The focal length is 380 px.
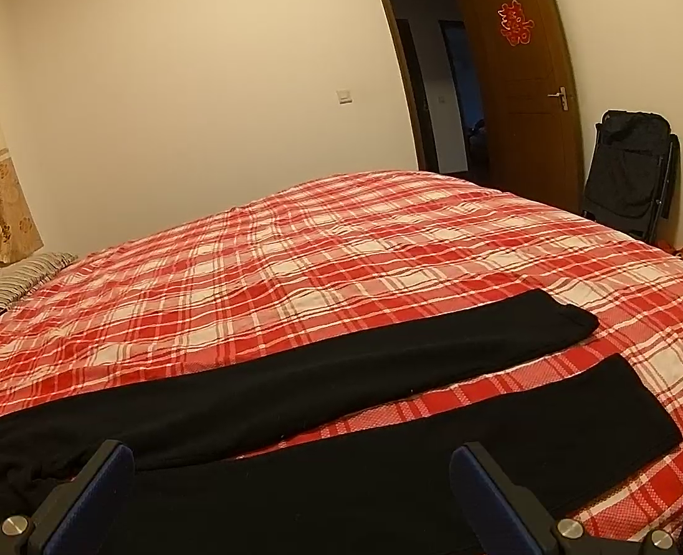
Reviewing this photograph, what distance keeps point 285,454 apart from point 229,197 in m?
2.197

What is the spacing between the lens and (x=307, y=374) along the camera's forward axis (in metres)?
0.375

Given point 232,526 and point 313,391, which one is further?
point 313,391

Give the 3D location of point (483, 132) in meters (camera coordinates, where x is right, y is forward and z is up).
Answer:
(1.664, 4.023, 1.705)

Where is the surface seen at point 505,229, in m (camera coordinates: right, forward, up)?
(0.333, 0.725, 0.104)

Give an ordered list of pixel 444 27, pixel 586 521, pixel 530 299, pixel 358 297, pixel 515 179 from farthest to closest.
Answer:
pixel 444 27 > pixel 515 179 > pixel 358 297 > pixel 530 299 > pixel 586 521

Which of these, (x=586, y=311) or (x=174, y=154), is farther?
(x=174, y=154)

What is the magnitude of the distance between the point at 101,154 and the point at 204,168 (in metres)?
0.677

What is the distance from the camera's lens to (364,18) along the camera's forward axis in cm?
221.6

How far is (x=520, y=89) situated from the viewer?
2364 mm

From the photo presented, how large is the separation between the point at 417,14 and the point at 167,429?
479.5cm

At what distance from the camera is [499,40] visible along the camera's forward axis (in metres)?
2.320

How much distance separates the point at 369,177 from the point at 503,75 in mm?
1886

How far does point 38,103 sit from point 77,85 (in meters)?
0.287

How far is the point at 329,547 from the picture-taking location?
0.209 meters

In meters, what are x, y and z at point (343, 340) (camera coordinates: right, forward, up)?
(0.003, 0.443, -0.073)

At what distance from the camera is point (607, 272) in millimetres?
494

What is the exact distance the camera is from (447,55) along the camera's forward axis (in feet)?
12.815

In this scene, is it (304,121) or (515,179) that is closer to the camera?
(304,121)

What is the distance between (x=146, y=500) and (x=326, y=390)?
19.4 centimetres

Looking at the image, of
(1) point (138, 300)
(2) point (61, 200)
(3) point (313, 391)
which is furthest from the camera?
(2) point (61, 200)

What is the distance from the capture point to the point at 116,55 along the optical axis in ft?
5.949

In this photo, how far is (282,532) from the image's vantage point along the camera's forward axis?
0.222 meters
